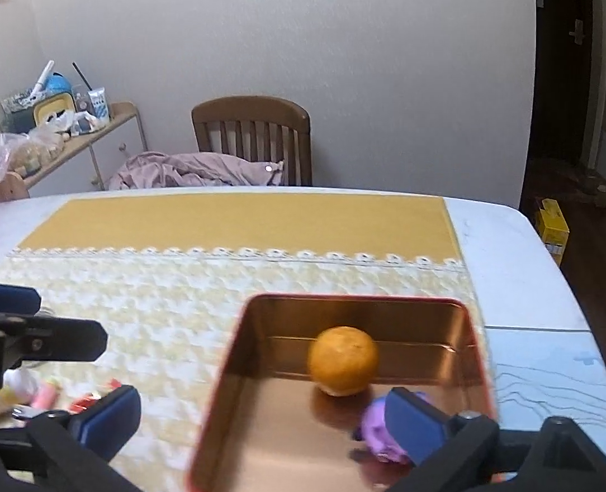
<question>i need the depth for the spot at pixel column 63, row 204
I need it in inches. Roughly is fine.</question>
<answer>29 inches</answer>
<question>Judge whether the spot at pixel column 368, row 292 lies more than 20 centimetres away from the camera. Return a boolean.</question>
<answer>true</answer>
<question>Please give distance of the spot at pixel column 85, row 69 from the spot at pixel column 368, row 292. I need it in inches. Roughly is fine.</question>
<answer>53 inches</answer>
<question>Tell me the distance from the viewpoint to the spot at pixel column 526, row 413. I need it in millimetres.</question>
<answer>294 millimetres</answer>
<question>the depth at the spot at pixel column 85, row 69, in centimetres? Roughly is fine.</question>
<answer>124 centimetres</answer>
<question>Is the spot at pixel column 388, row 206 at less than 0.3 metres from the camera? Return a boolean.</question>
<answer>false</answer>
